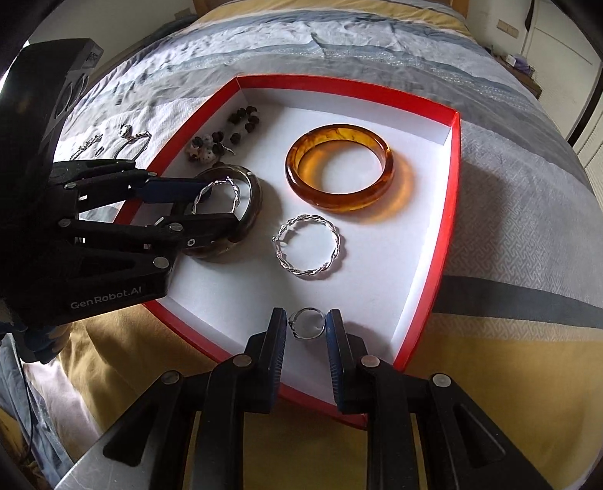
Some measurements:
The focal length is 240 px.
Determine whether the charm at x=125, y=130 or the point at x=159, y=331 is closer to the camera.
the point at x=159, y=331
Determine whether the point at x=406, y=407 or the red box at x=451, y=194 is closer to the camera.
the point at x=406, y=407
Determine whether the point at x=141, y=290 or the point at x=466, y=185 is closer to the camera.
the point at x=141, y=290
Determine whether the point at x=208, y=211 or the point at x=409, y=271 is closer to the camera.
the point at x=409, y=271
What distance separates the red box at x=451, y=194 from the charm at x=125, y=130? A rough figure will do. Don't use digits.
forty-two centimetres
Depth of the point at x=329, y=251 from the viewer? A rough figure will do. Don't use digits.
fourteen centimetres
